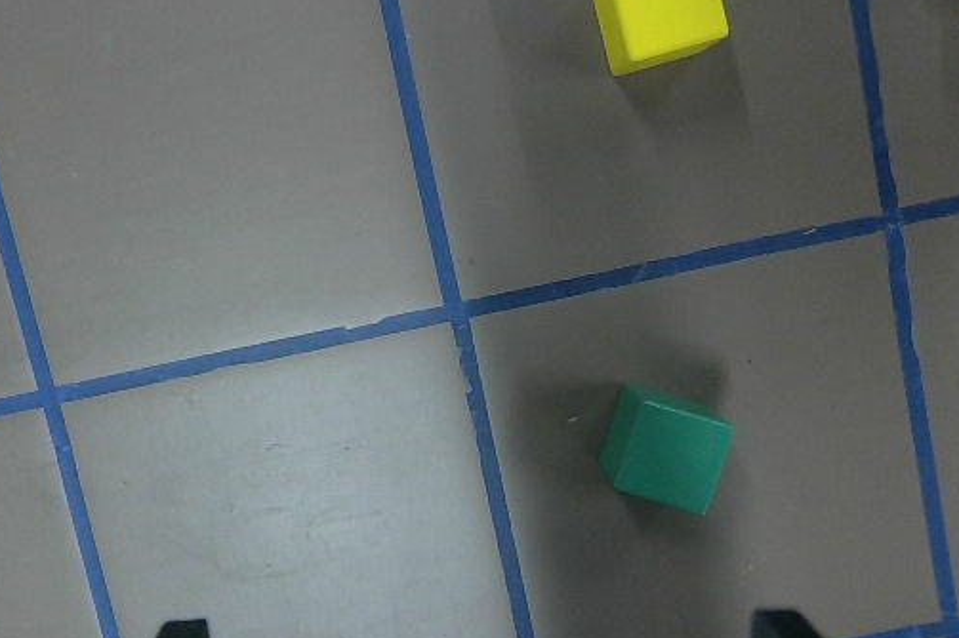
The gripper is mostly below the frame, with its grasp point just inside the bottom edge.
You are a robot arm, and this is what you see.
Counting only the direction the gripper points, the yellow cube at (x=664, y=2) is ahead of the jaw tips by 0.284 meters.
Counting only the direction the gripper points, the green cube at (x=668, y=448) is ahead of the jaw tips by 0.291 meters.
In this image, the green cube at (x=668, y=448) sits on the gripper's right.
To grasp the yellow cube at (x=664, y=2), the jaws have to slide right.
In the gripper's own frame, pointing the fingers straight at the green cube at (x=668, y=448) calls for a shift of 0.122 meters right and 0.041 meters down.
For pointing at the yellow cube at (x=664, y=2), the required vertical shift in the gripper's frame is up.
